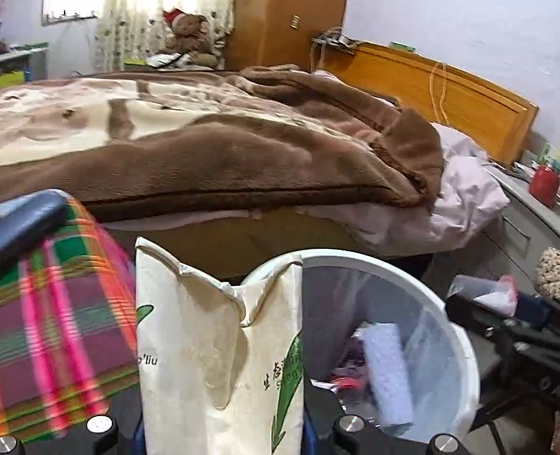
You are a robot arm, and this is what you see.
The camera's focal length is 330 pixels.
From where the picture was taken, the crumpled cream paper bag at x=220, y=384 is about ninety-two millimetres away.
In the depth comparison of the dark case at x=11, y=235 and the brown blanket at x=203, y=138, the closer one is the dark case.
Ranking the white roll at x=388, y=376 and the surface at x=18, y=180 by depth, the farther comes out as the surface at x=18, y=180.
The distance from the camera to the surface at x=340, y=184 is six hundred sixty-six millimetres.
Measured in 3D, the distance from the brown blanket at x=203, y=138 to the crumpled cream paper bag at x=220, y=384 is five hundred eighty-nine millimetres.
